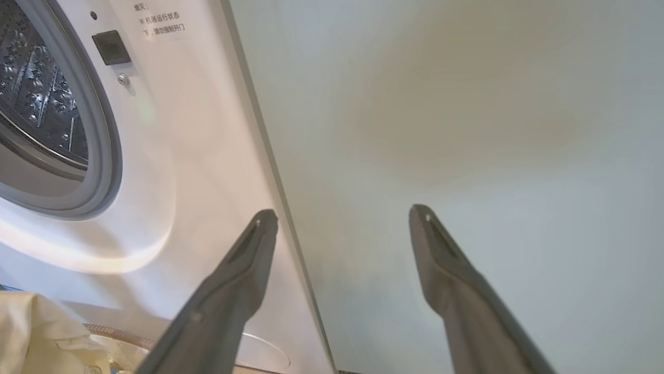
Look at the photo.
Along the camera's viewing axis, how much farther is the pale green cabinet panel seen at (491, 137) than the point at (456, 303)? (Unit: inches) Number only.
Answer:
4.3
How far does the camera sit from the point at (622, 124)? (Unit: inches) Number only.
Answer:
6.4
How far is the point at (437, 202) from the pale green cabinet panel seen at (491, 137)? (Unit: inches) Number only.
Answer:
2.3
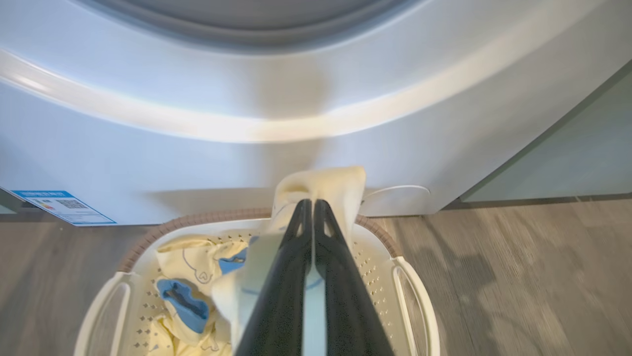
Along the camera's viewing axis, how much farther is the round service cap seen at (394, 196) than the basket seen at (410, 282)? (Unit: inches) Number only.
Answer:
5.0
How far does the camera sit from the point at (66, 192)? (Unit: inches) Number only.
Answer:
12.4
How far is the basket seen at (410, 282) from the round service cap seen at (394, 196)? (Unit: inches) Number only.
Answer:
5.9
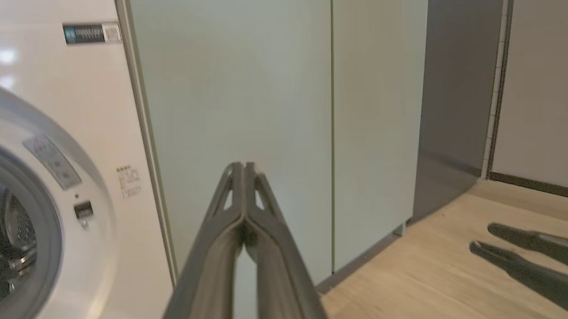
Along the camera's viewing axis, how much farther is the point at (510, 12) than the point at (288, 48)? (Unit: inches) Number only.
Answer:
26.3
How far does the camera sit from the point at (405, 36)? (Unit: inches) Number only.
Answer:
31.0
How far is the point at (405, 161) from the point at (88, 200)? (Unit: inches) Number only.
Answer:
33.8
